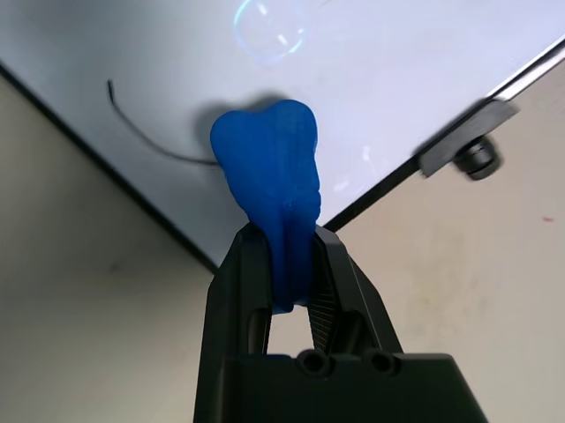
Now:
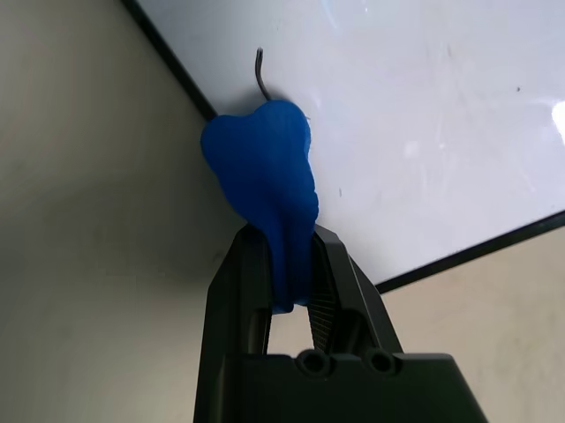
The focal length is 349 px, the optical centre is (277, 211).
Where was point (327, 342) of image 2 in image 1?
on the gripper
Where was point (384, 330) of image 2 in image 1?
on the gripper
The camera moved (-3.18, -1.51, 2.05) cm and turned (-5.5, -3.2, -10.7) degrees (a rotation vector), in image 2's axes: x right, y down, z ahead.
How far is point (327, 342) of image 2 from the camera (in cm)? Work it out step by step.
Same point in image 1: it moves with the camera, so can't triangulate
Estimated depth ≈ 9.3 cm
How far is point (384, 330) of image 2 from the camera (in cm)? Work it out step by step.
Same point in image 1: it moves with the camera, so can't triangulate
Estimated depth ≈ 8.4 cm
